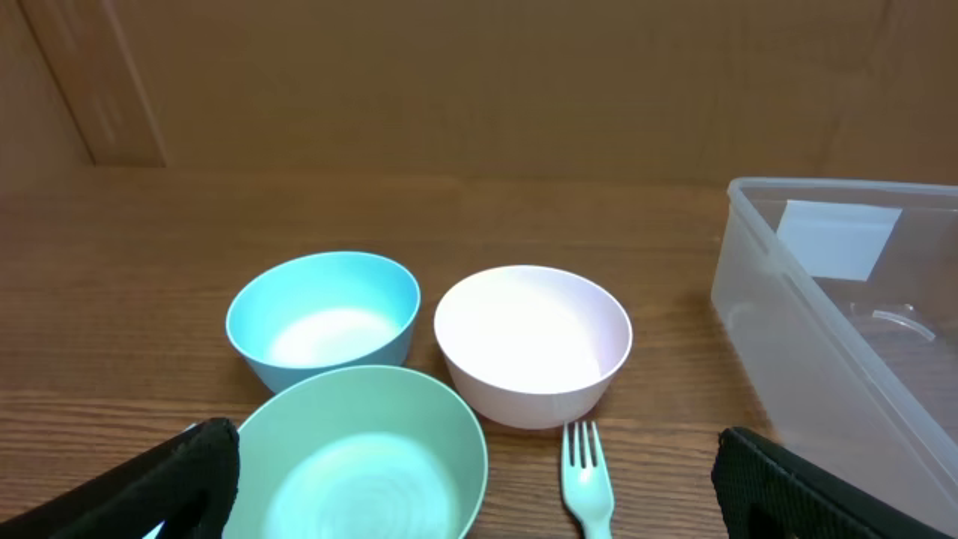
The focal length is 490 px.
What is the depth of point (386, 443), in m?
0.268
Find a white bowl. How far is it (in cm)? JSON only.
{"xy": [533, 328], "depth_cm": 34.4}
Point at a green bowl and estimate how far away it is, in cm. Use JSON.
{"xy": [364, 458], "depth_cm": 26.2}
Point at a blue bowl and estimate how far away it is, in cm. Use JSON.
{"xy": [321, 316], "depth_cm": 36.0}
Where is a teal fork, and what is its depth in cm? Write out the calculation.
Pixel: (587, 484)
Endpoints: (563, 484), (609, 478)
Apparent span = √((609 − 563)² + (484 − 478)²) = 46 px
Actual span ≈ 2.4 cm
Distance from the camera = focal length × actual span / apparent span = 490 × 2.4 / 46 = 25.6 cm
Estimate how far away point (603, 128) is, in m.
0.558
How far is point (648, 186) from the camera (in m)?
0.579
